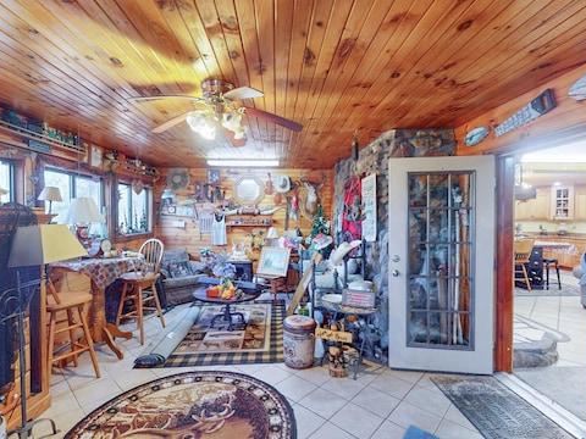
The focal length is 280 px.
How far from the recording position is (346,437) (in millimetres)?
1873

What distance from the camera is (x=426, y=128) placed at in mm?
2898

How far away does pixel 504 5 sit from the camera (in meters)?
1.21

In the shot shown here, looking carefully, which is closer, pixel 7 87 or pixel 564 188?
pixel 7 87

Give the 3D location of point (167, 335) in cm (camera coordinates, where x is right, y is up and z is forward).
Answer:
(-150, -139, 326)

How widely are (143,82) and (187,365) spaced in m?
2.50

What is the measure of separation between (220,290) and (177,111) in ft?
6.96

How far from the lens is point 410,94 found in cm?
210

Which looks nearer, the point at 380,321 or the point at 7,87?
the point at 7,87

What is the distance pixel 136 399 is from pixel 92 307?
1369 mm

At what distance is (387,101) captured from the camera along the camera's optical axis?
2.25 m

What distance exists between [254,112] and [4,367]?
2.40 metres

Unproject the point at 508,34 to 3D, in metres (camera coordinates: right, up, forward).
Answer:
(1.05, 0.91, 1.41)

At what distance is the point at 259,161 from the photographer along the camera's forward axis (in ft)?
15.3

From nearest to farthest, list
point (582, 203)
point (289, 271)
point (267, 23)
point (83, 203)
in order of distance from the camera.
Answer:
point (267, 23) < point (83, 203) < point (289, 271) < point (582, 203)

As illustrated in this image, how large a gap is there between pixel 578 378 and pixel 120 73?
443 cm

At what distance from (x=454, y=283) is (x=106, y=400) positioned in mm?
3201

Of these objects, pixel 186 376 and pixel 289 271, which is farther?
pixel 289 271

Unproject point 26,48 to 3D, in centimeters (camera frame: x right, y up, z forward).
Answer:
(-146, 93, 147)

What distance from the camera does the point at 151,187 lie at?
17.3 ft

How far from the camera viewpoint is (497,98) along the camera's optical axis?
2205 mm

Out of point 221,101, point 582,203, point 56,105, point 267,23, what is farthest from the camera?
point 582,203

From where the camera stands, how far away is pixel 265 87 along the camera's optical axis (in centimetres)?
196
